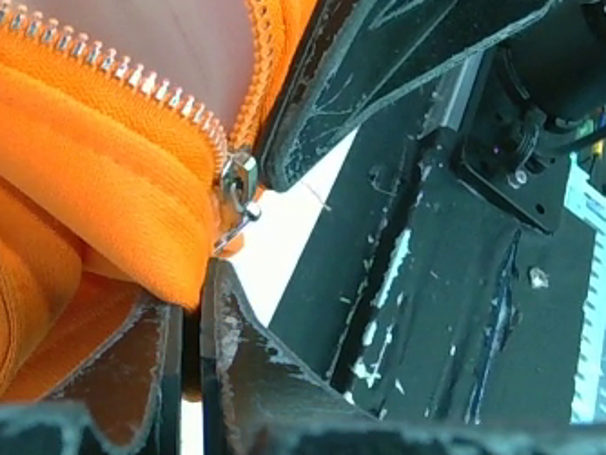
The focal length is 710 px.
(1) How far away from the viewer does the point at (603,49) sit? I need it in cm. Leave out the unit.
Solution: 38.3
(2) How far away from the viewer does the point at (430,281) sit? I need it in cm. Leave out the unit.
Solution: 34.6
(3) How far away from the viewer does the point at (592,261) sit? I need it in cm. Leave out the unit.
Solution: 41.4
(4) How far away from the viewer does the point at (298,310) sit? I need it in cm. Leave out the unit.
Solution: 31.0
(5) How far away from the viewer does the point at (135,285) sit? I need it in cm. Leave out the unit.
Solution: 14.7
